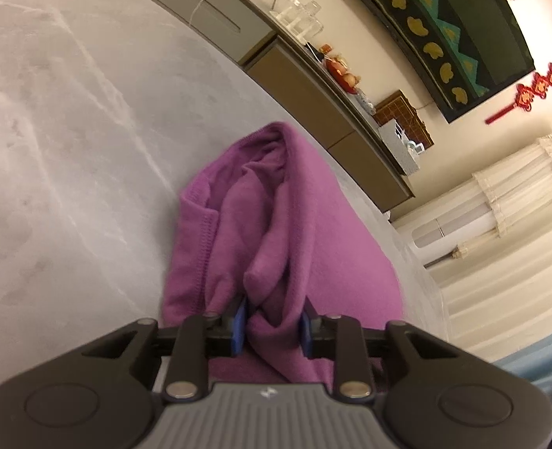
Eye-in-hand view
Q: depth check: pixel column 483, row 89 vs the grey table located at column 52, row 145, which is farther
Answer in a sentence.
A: Pixel column 483, row 89 is deeper.
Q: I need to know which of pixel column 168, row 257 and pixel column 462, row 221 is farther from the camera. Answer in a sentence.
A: Pixel column 462, row 221 is farther.
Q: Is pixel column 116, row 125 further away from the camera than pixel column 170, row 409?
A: yes
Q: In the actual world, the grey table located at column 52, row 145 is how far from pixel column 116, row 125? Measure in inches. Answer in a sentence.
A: It comes to 2.2 in.
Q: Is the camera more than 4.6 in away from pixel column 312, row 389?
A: no
